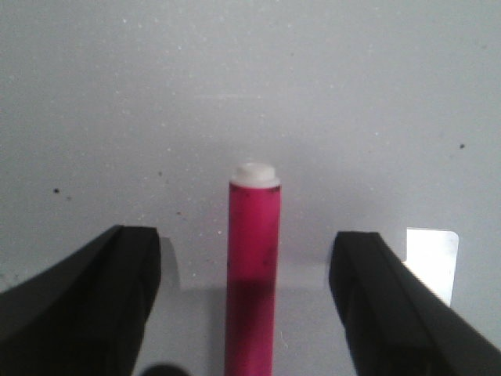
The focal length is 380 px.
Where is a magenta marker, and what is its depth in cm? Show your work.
Pixel: (254, 186)
Endpoints: (228, 269), (275, 270)
Apparent span = √((275 − 228)² + (270 − 269)²) = 47 px
Physical span ≈ 1.6 cm
Distance from the camera = focal length × physical span / apparent span = 380 × 1.6 / 47 = 12.9 cm
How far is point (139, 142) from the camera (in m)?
0.13
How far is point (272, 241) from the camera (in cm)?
12.3
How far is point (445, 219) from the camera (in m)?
0.13
